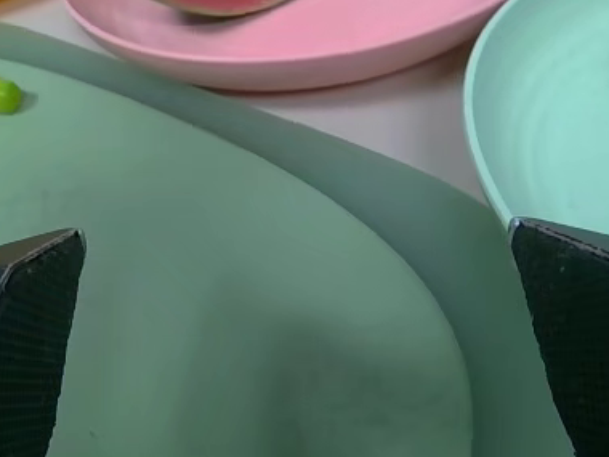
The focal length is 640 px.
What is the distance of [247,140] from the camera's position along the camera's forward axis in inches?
8.11

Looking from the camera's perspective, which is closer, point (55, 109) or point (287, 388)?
point (287, 388)

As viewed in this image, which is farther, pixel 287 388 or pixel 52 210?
pixel 52 210

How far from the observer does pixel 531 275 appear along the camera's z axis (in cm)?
10.0

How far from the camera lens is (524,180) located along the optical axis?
177 millimetres

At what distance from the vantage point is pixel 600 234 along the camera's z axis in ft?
0.300

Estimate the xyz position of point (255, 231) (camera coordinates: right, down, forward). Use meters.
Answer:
(-0.014, 0.001, 0.178)

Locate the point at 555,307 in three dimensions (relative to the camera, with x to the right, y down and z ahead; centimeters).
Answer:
(3.5, 1.1, 9.4)

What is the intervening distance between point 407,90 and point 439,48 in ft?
0.053

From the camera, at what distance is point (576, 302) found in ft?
0.289

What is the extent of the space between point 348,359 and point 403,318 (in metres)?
0.017

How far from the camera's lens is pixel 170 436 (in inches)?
5.53

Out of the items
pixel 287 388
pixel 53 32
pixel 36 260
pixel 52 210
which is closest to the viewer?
pixel 36 260

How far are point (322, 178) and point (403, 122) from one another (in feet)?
0.107

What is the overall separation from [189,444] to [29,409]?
0.070 meters

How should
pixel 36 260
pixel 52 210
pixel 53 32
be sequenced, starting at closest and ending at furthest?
pixel 36 260 → pixel 52 210 → pixel 53 32

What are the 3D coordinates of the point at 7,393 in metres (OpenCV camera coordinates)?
(-0.033, 0.019, 0.068)

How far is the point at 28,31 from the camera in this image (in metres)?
0.264

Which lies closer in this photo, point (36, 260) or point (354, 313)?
point (36, 260)

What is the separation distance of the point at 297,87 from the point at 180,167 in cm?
4.7

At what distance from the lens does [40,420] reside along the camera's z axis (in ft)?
0.257

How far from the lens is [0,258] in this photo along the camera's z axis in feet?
0.258

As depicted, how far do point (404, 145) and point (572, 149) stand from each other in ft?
0.151
